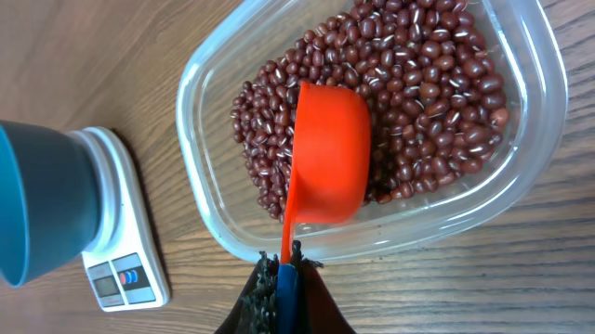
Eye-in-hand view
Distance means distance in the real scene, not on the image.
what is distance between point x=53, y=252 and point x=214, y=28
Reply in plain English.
Measured in 3D, the distance from point x=53, y=252 to point x=214, y=28 is 9.9in.
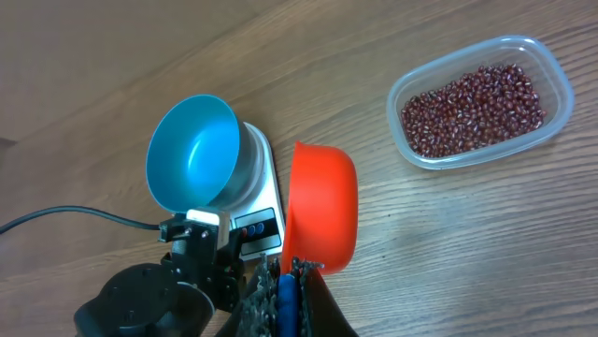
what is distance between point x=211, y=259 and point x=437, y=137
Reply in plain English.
Measured in 3D, the distance from point x=211, y=259 to point x=437, y=137 is 11.1in.
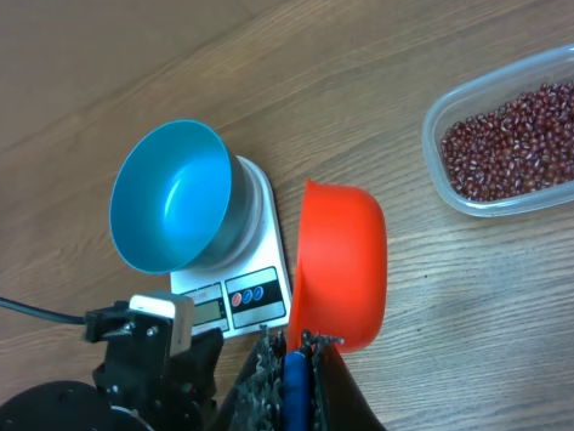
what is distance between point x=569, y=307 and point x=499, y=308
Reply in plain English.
Measured in 3D, the distance from point x=569, y=307 to point x=499, y=308 is 2.1in.
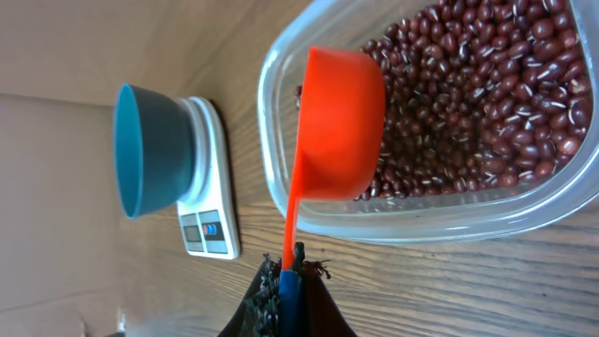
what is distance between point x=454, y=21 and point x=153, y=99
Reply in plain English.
Measured in 3D, the distance from point x=454, y=21 to point x=153, y=99 is 12.4in.
